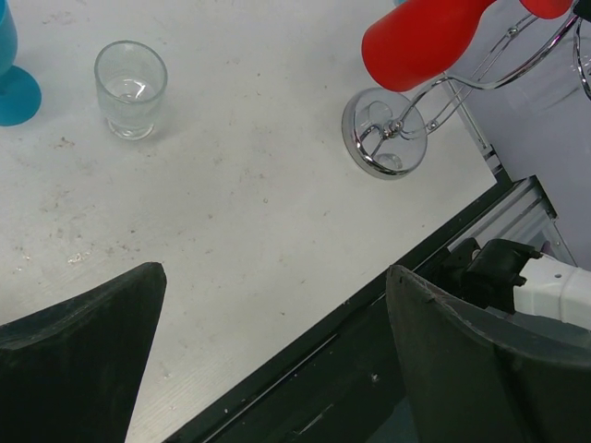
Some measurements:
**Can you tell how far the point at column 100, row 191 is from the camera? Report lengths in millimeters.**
461

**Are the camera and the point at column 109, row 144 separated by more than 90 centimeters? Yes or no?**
No.

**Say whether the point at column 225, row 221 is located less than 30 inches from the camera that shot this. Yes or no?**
Yes.

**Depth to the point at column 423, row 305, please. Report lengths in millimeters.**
108

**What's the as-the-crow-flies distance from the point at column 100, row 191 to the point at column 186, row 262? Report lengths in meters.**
0.130

